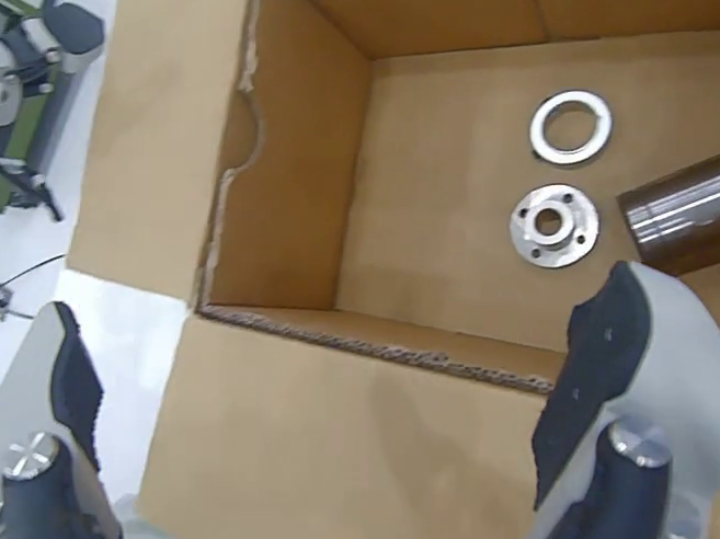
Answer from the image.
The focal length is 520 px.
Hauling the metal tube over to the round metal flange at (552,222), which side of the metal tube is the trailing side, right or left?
Right.
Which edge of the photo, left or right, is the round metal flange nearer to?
Right.
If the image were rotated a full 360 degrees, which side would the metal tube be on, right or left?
Right.
